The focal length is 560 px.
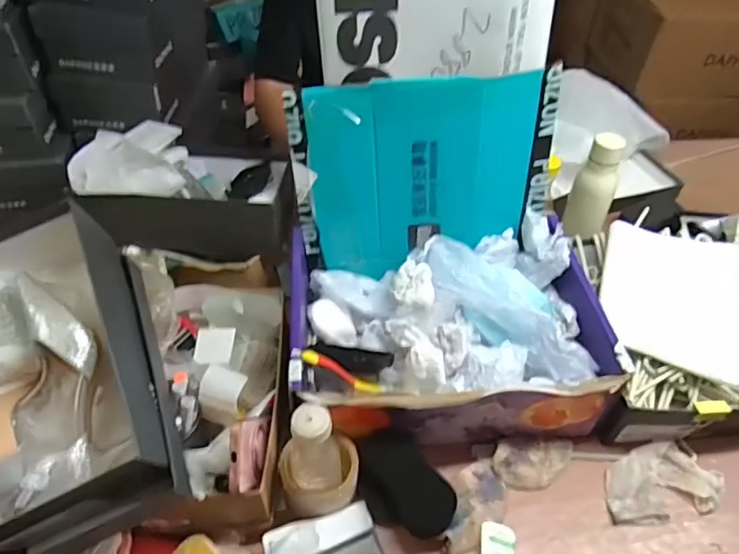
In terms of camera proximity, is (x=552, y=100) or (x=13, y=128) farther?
(x=13, y=128)

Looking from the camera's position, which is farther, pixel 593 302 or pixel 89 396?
pixel 593 302

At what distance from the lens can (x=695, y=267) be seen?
85.9cm

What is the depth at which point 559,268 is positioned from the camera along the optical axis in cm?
77.5

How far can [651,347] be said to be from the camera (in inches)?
34.03

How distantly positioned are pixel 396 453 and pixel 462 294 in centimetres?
23.3

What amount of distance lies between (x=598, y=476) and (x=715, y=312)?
1.006 ft

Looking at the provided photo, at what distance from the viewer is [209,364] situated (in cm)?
69.6

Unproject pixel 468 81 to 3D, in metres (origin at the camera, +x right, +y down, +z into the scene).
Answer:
(0.120, -0.239, 0.679)

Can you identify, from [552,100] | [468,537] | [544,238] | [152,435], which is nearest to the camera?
[152,435]

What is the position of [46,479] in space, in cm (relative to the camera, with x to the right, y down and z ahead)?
(-28.4, 17.9, 49.1)

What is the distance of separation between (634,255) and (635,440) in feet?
1.062

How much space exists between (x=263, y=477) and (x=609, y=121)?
94.3 cm

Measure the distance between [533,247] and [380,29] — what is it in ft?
1.205

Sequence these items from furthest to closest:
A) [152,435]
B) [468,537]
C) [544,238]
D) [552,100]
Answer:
[544,238] → [552,100] → [468,537] → [152,435]

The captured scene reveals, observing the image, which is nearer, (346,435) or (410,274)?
(346,435)

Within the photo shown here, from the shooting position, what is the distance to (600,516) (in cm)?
68.6

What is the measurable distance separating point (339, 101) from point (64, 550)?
1.906 ft

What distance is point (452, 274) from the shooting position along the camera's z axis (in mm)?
773

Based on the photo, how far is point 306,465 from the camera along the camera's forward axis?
61.1 centimetres

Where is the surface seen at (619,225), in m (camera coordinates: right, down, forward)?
(0.411, -0.085, 0.917)

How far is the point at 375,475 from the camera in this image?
657mm

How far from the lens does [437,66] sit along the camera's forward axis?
2.267ft
